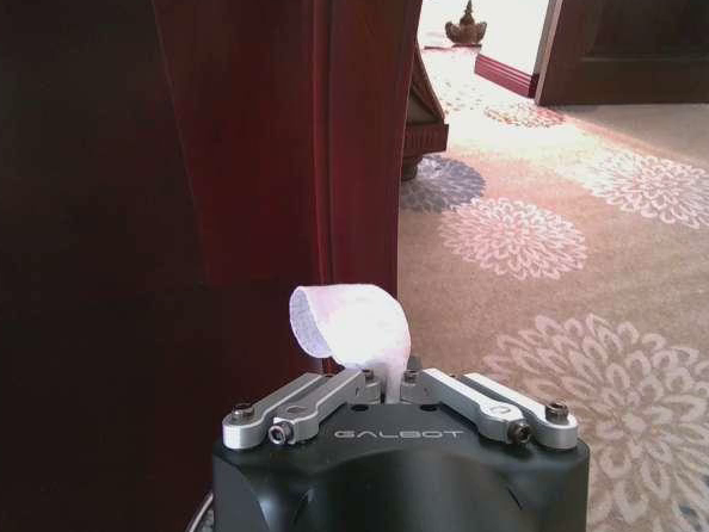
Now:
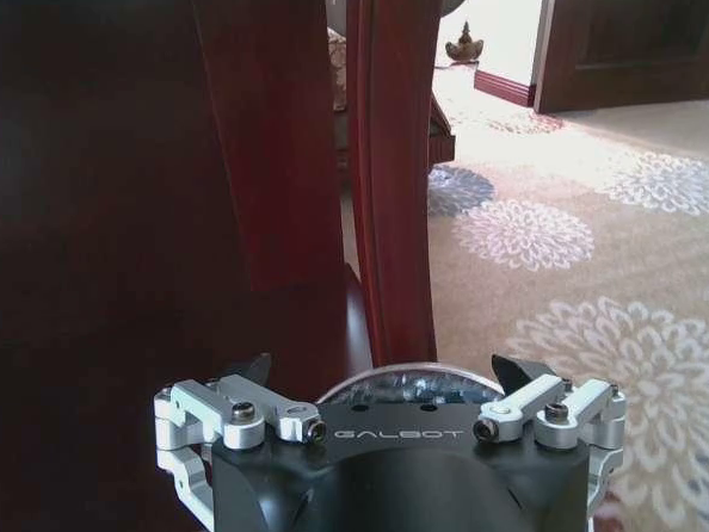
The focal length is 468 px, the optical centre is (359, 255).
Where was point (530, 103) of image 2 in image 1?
[531, 93]
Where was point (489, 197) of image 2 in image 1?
[480, 193]
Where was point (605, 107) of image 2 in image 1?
[608, 104]
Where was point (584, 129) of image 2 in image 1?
[585, 126]
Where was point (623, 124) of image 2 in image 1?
[626, 123]
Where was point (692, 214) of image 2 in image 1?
[692, 227]
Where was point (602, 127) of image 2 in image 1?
[603, 124]
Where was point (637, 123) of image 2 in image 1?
[641, 123]
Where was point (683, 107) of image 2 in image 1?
[688, 110]
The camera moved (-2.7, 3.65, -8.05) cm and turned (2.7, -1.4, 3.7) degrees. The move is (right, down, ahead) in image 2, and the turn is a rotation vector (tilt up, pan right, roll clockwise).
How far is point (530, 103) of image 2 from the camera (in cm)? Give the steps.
Same point in image 1: (531, 93)
Lens distortion: small
Corrected for the turn = (531, 93) rotated by (-2.7, 1.4, -3.7) degrees = (531, 105)
Parallax in y = 105 − 103 = 2 px, too small to triangulate
Estimated depth ≈ 194.6 cm
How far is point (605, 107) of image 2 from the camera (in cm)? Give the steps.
Same point in image 1: (608, 104)
Lens distortion: small
Corrected for the turn = (608, 104) rotated by (-2.7, 1.4, -3.7) degrees = (609, 110)
Parallax in x = 609 − 605 = 4 px, too small to triangulate
Estimated depth ≈ 189.7 cm
